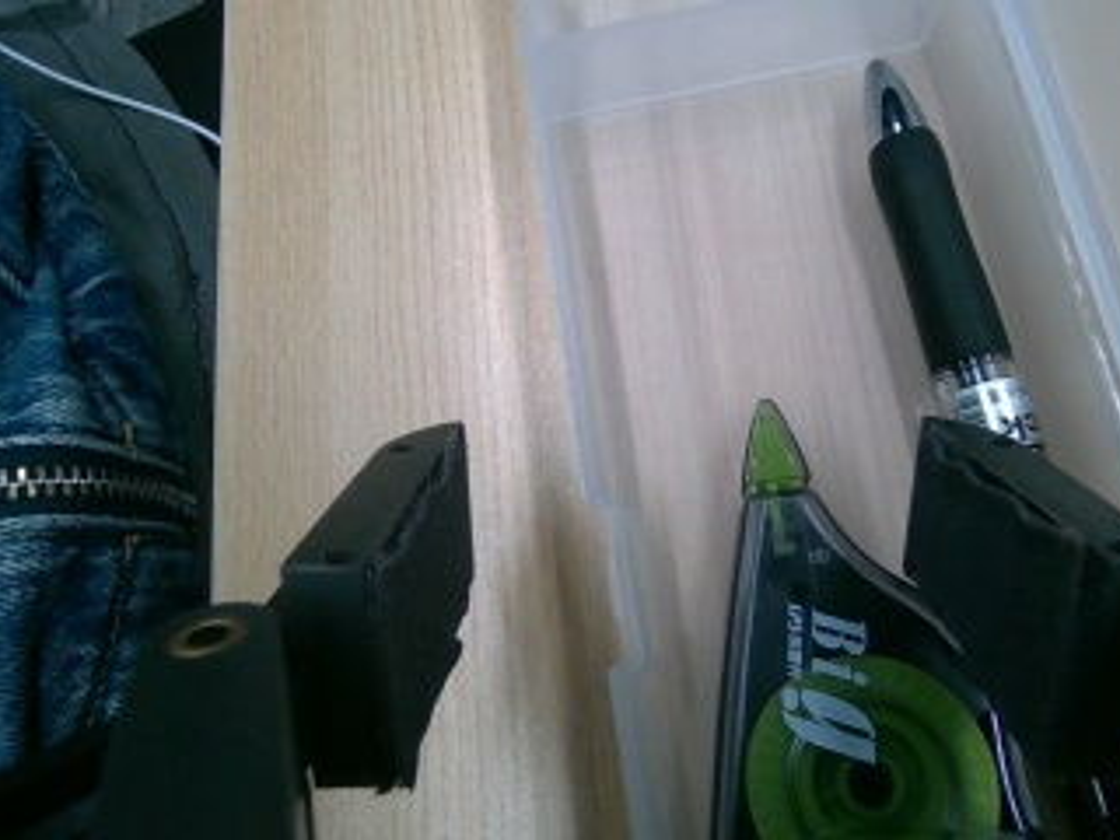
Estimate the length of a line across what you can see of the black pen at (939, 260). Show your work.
Real size ≈ 1.0 cm
Opposite edges: (906, 272), (972, 249)
Size in pixels = √((972 − 906)² + (272 − 249)²) = 70 px
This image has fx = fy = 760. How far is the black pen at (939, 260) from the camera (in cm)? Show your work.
Depth = focal length × real size / size in pixels = 760 × 1.0 / 70 = 10.9 cm
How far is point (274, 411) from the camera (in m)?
0.131
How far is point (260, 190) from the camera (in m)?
0.142
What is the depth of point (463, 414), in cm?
12.7
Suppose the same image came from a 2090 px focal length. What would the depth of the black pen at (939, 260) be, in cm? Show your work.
Depth = focal length × real size / size in pixels = 2090 × 1.0 / 70 = 29.9 cm
